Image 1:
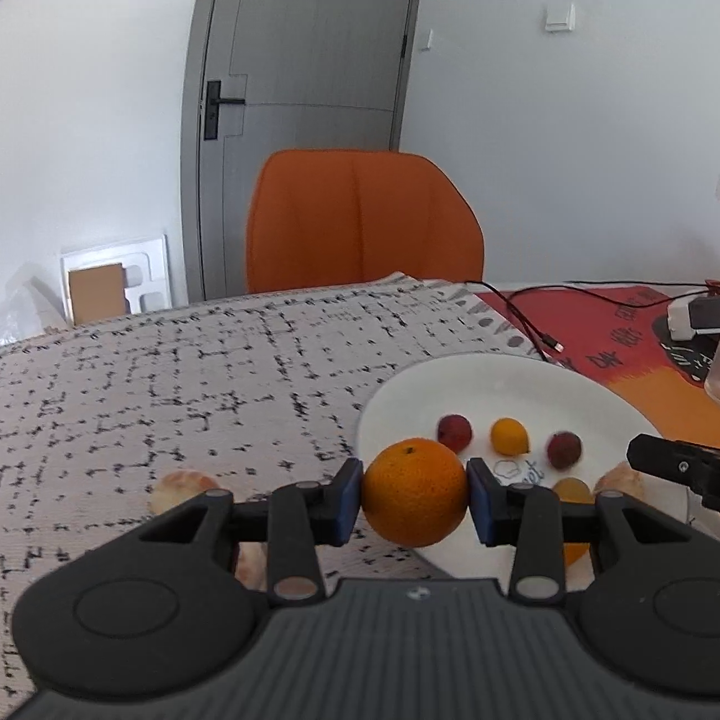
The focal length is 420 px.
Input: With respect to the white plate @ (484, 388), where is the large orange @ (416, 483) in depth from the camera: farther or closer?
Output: closer
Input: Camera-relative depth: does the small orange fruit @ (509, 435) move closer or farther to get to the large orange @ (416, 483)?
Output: closer
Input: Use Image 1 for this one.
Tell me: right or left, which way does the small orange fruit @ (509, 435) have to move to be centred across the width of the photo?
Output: left
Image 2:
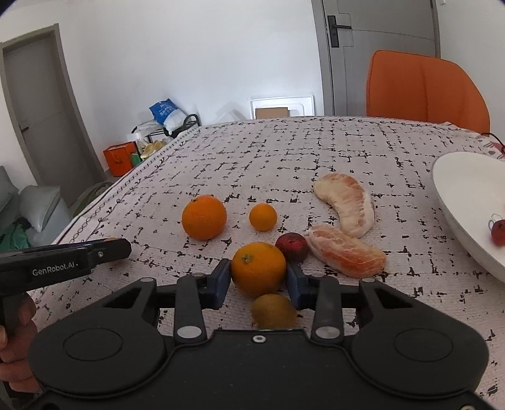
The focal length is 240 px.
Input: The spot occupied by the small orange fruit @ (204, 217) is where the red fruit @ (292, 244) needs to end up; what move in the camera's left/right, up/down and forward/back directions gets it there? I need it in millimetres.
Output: 71 millimetres to the left, 19 millimetres up, 29 millimetres forward
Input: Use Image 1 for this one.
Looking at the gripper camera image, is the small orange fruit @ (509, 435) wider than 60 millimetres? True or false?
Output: false
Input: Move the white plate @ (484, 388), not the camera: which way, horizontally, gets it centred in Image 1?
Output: left
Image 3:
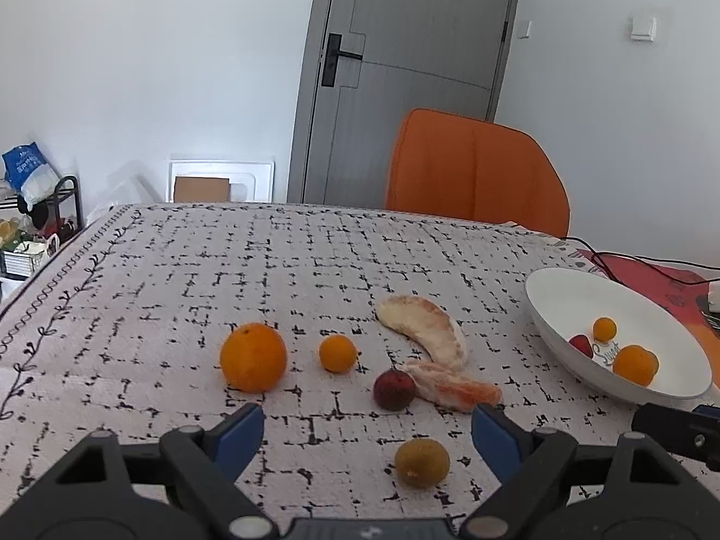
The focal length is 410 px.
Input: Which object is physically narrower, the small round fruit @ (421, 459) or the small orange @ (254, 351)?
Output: the small round fruit
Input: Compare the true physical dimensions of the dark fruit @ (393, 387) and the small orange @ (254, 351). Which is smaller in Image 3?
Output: the dark fruit
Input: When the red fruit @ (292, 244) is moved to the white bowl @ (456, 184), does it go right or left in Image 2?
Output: right
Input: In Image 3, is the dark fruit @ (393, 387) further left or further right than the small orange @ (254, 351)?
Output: right
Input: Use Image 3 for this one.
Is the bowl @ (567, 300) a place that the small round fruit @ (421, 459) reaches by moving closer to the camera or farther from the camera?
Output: farther
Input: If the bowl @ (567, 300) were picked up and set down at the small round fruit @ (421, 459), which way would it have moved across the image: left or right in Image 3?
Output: left
